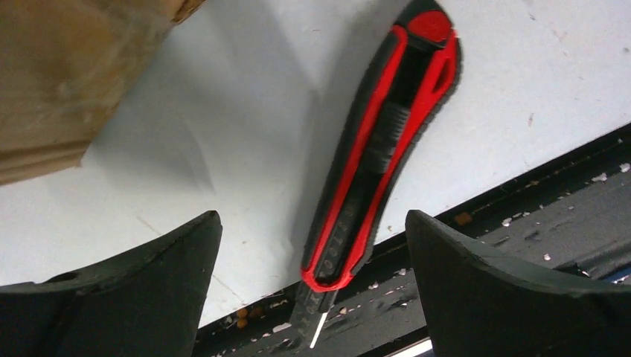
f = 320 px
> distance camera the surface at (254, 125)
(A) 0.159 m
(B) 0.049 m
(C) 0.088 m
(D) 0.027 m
(A)
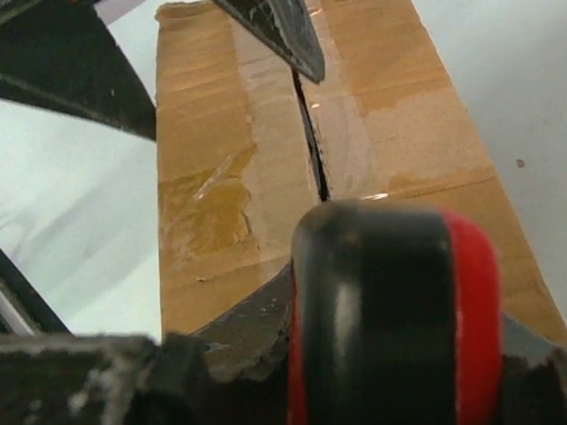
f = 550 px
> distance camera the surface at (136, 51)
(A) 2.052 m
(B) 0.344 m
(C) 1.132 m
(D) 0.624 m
(D)
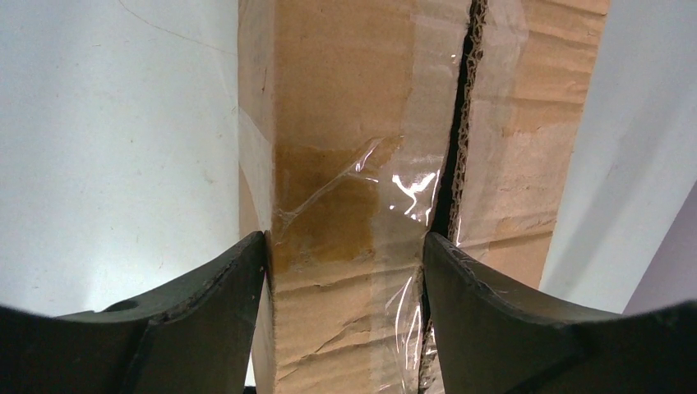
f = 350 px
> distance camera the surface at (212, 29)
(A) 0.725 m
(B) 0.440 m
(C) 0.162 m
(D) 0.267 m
(D)
